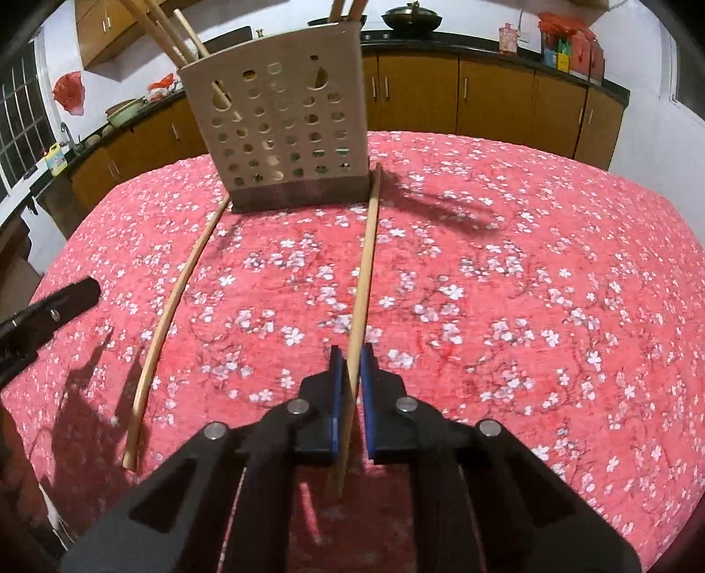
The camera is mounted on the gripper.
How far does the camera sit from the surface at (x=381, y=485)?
0.092 meters
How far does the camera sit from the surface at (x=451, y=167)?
0.250 meters
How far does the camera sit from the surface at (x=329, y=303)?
0.155 meters
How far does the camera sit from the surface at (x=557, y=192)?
0.218 meters
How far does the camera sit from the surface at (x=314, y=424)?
0.073 meters
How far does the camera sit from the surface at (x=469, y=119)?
1.090 meters
